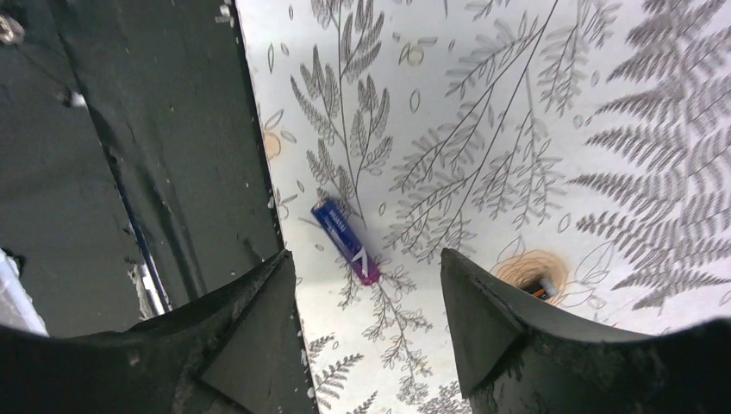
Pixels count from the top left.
Distance from the jaw tips to the blue-purple battery at (326, 211) along the approach axis, in cm? Number only.
2.1
Give the lateral move that would center the gripper on the blue-purple battery at (326, 211). (in cm) Number only. Use signs: + is right.
-1.8
